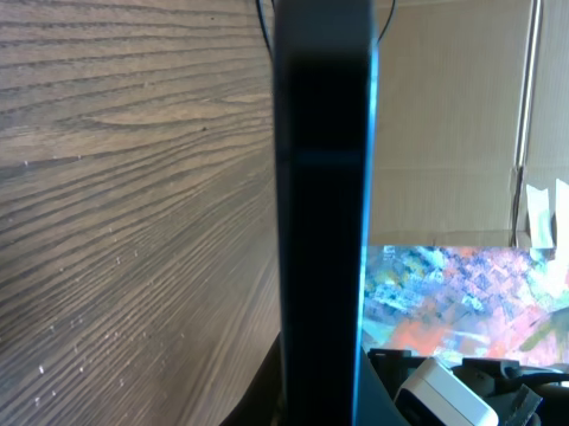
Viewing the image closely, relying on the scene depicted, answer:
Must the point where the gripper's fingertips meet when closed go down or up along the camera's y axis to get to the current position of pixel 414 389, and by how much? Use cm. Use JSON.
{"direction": "down", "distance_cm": 5.1}

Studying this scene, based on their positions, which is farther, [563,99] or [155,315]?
[563,99]

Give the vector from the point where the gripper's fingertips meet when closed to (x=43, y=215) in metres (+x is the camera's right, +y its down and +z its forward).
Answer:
(-0.098, -0.033, 0.057)

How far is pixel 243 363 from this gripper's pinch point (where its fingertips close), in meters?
0.262

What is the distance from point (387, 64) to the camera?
90.6cm

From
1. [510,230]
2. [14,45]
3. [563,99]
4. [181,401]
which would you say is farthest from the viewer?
[510,230]

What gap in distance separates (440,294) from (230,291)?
0.934 m

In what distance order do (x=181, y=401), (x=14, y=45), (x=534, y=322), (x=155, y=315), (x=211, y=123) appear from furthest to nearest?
(x=534, y=322), (x=211, y=123), (x=181, y=401), (x=155, y=315), (x=14, y=45)

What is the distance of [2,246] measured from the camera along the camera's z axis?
137 mm

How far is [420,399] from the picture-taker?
176 mm

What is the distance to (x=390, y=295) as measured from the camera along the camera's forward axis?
1122 millimetres

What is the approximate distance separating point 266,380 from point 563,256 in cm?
116.1

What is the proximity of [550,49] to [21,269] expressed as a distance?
1024mm

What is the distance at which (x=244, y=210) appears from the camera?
34.3 cm

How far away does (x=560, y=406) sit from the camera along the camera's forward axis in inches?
8.83

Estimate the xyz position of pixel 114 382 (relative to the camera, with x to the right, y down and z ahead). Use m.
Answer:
(-0.078, 0.079, 0.186)

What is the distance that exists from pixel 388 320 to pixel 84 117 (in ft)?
3.698

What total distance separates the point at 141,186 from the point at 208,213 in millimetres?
75

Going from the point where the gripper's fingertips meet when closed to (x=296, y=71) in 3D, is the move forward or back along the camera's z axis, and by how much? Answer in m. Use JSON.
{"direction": "back", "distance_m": 0.050}

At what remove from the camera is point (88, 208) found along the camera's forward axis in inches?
6.76

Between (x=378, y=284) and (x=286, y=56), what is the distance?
1133 mm

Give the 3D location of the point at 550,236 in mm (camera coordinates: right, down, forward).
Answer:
(694, 61, 935)

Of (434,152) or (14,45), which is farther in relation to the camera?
(434,152)

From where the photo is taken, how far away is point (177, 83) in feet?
0.783

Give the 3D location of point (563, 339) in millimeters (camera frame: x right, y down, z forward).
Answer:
(811, 368, 1034)

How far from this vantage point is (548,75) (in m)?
0.815

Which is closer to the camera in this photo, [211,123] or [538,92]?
[211,123]
